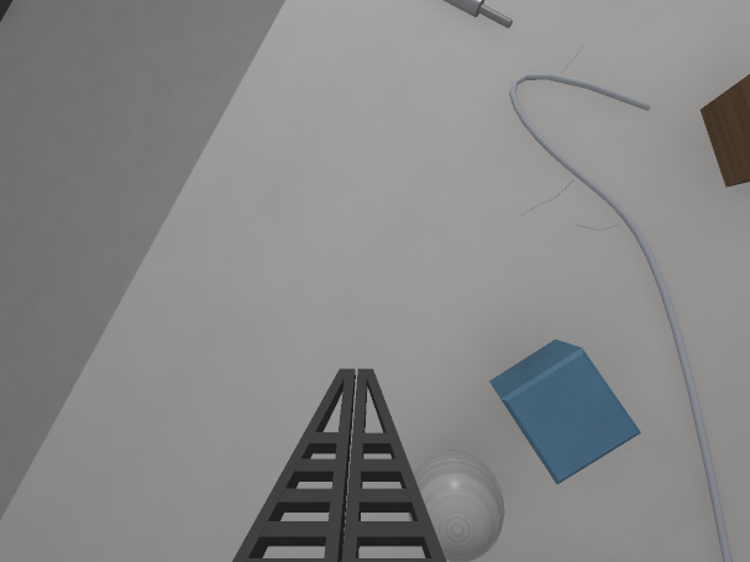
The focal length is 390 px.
Which way, and how far, should the hand shift sideways to be centered on the spot at pixel (533, 218)? A rough figure will do. Tell me briefly.
78 mm to the right, more or less.
Please say distance from gripper finger tip until the block at (564, 408). A rough figure will do. Tell me briefly.
roughly 85 mm
tool tip to the spot at pixel (140, 479), distance please
A rough figure will do. Tell me briefly.
Estimated at 165 mm.
What's the distance to the ball from the camera position? A rough figure will do. Tell me briefly.
Depth: 147 mm.
